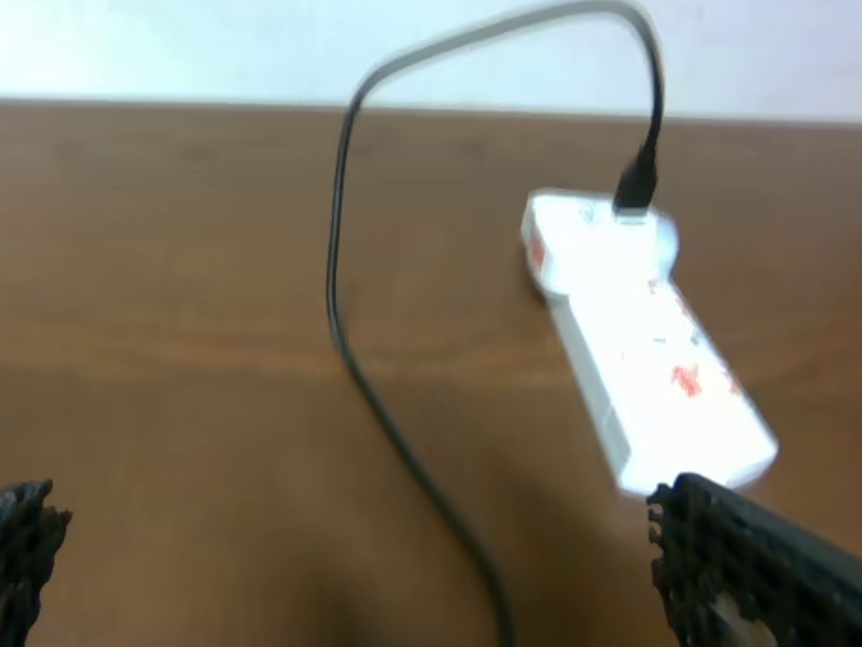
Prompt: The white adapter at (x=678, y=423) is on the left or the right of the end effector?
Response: Right, as far as I can tell.

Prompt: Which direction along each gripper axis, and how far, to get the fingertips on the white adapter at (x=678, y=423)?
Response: It's 131 millimetres right, 67 millimetres down and 130 millimetres forward.

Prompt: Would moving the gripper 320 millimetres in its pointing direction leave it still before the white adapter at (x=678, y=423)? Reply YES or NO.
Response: NO.

